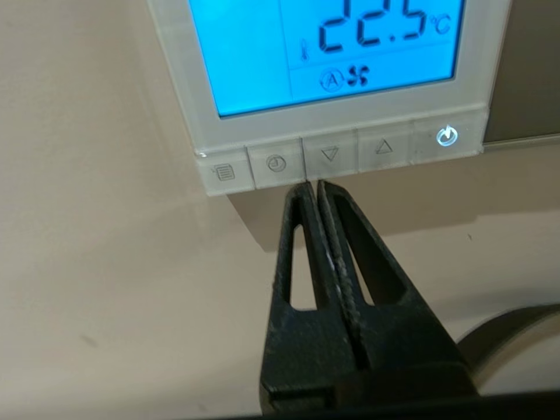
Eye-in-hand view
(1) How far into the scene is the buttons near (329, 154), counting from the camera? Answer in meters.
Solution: 0.110 m
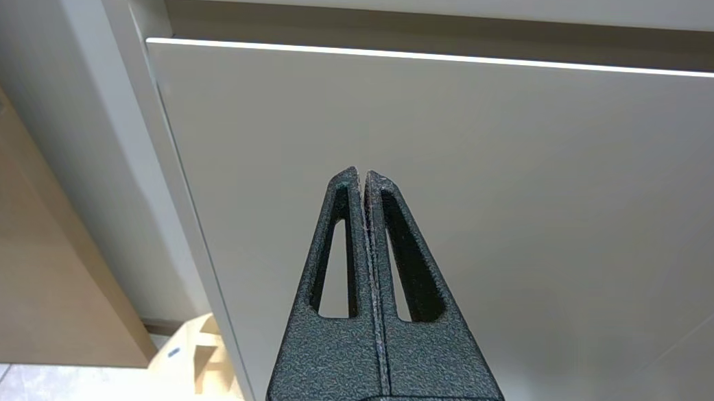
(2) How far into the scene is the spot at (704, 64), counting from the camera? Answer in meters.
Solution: 0.212 m
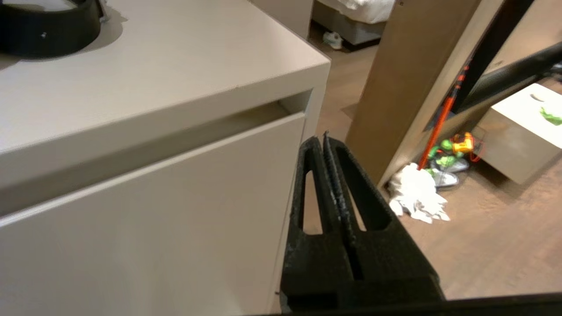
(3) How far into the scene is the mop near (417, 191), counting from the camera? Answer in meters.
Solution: 1.168 m
